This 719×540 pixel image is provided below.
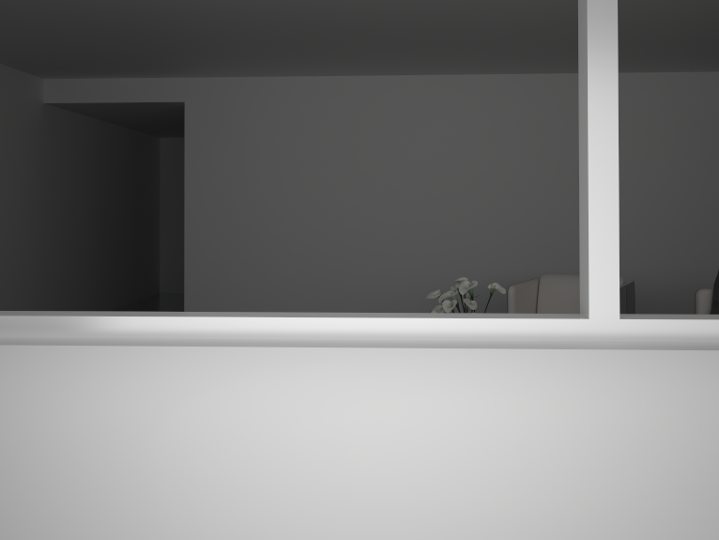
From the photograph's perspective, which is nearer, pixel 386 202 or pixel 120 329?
pixel 120 329

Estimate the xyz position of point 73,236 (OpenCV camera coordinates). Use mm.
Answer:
(-3064, -363, 8828)

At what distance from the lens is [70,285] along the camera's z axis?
8.79m

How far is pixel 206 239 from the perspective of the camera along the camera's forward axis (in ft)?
26.2

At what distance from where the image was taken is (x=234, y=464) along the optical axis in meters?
2.62

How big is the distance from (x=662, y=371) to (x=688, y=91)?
19.4ft

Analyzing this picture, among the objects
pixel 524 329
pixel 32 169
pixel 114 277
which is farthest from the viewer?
pixel 114 277

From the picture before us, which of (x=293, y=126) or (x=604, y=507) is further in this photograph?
(x=293, y=126)

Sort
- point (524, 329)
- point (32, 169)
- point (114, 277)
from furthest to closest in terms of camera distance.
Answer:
point (114, 277) > point (32, 169) > point (524, 329)

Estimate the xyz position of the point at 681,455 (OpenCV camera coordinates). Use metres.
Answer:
(0.97, 0.56, 2.56)

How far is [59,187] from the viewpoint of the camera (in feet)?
27.6

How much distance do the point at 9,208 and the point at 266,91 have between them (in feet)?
8.42

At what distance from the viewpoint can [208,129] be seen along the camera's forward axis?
791 cm

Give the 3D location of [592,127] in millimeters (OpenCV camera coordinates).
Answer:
(622, -380, 2185)

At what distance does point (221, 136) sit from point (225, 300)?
1.59 meters

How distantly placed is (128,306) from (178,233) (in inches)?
75.6

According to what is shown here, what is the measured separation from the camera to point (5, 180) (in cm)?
724

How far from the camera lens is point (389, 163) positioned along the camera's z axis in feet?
25.8

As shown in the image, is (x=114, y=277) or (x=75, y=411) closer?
(x=75, y=411)

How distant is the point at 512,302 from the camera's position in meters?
6.03

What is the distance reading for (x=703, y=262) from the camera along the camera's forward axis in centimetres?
779

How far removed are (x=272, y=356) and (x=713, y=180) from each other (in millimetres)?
6364

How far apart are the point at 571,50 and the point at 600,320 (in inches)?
192
